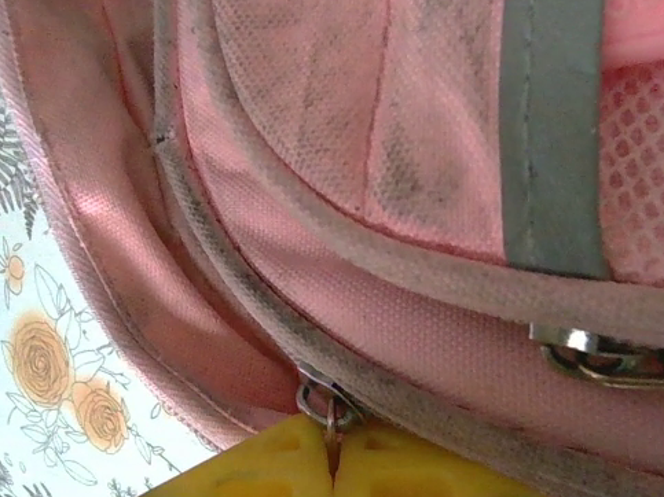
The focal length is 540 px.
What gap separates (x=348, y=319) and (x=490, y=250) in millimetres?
22

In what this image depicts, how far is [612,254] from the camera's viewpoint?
6.1 centimetres

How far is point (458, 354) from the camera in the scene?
71 mm

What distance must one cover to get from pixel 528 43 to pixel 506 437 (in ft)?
0.164

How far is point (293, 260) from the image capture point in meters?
0.080

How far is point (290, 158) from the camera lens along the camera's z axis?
7.7 cm

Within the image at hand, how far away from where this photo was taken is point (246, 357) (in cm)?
9.9

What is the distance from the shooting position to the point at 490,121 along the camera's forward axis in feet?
0.211

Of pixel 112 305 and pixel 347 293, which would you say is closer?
pixel 347 293

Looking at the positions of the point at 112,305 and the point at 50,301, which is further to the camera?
the point at 50,301

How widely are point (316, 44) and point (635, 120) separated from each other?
0.140 ft

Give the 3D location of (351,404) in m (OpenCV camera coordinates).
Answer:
(0.003, 0.024, 0.083)

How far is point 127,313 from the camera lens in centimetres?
9.9

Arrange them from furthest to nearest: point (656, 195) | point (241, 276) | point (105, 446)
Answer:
1. point (105, 446)
2. point (241, 276)
3. point (656, 195)

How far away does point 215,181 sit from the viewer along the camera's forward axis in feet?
0.280

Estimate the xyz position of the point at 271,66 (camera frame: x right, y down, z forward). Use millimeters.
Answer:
(-9, -27, 78)

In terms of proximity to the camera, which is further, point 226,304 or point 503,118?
point 226,304

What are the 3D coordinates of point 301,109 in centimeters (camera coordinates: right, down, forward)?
(-0.4, -2.0, 7.7)

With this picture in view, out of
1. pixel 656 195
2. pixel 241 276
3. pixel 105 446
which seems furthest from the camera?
pixel 105 446

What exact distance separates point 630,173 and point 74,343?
8.66 inches

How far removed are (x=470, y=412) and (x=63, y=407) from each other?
210 millimetres

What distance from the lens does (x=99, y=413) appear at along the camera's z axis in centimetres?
21.9

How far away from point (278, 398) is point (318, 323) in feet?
0.087
